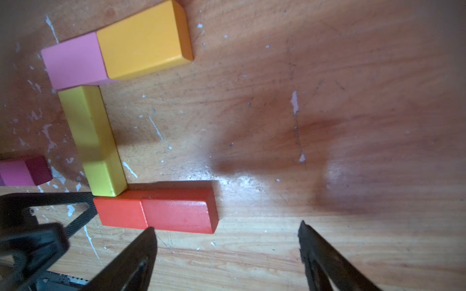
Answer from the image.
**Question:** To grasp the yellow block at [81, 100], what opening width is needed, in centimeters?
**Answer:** 3.3

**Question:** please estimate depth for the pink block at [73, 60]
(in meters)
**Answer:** 0.123

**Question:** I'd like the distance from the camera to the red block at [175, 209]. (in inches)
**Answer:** 5.2

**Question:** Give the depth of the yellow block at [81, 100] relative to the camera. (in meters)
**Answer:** 0.133

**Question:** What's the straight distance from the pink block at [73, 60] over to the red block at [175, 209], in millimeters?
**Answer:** 131

